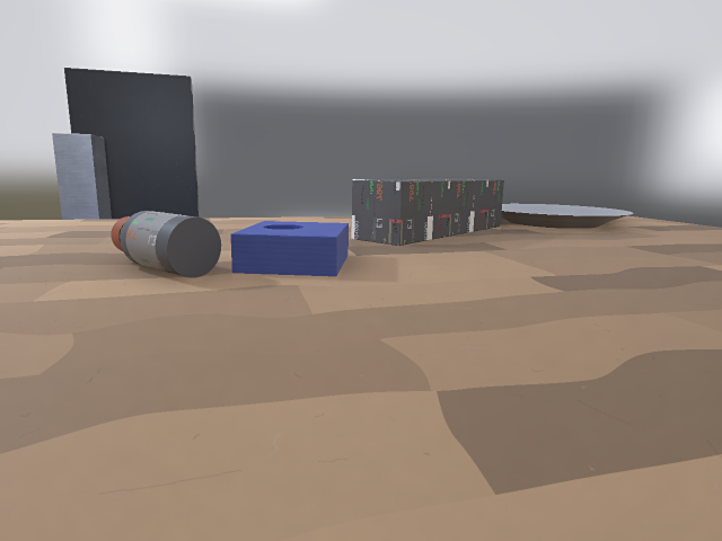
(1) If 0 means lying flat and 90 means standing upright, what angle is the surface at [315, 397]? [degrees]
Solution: about 0 degrees
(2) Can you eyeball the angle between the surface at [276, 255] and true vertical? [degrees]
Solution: about 0 degrees
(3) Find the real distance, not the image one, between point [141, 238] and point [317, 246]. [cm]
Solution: about 12.6 cm
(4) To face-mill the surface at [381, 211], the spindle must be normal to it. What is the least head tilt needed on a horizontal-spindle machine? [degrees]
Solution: about 0 degrees
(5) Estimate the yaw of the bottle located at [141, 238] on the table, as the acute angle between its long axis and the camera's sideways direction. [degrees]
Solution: about 38 degrees
